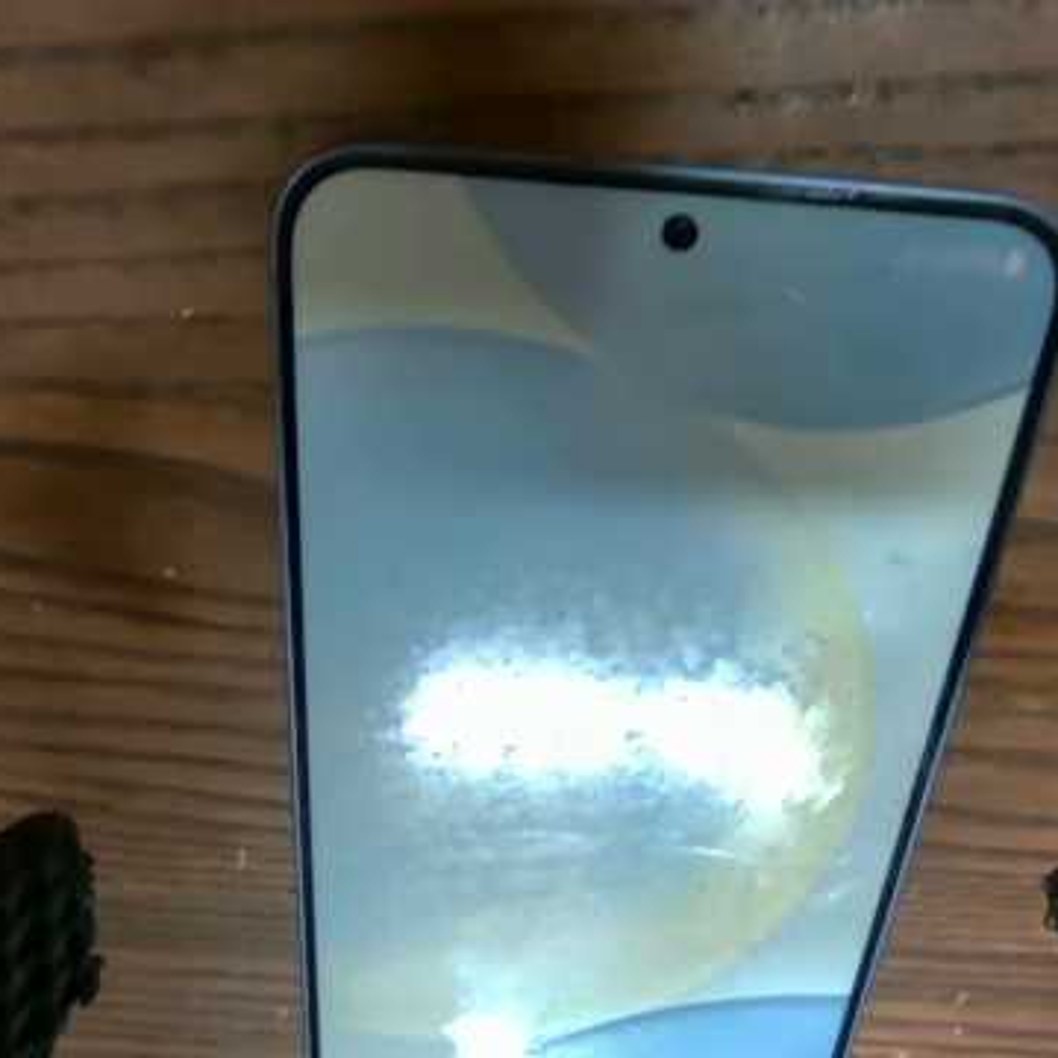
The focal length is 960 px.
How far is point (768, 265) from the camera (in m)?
0.090
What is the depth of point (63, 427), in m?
0.105
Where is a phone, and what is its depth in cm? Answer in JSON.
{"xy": [606, 589], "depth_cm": 10.4}
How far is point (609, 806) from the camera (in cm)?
11.5
